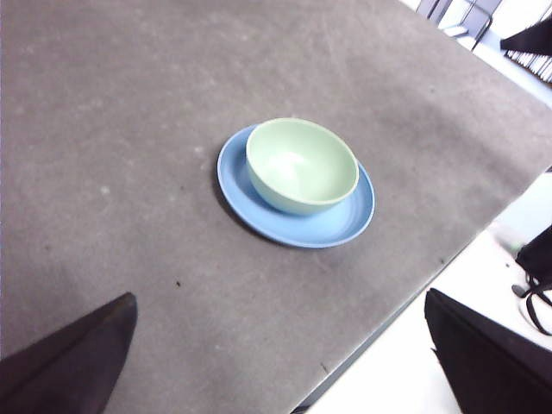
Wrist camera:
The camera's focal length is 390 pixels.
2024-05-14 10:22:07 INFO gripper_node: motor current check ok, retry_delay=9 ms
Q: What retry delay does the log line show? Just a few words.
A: 9 ms
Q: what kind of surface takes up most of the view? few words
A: A plain grey-brown tabletop
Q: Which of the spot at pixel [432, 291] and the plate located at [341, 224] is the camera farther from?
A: the plate located at [341, 224]
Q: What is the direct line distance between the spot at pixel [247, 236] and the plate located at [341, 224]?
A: 4.6 inches
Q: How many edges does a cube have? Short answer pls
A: 12 edges
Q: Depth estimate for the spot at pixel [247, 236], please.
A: 17.1 inches
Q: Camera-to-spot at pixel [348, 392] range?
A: 14.1 inches
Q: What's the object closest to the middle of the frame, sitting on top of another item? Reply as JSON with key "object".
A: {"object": "light green bowl"}
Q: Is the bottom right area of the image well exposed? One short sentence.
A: No, the pale area there is very bright and looks washed out.
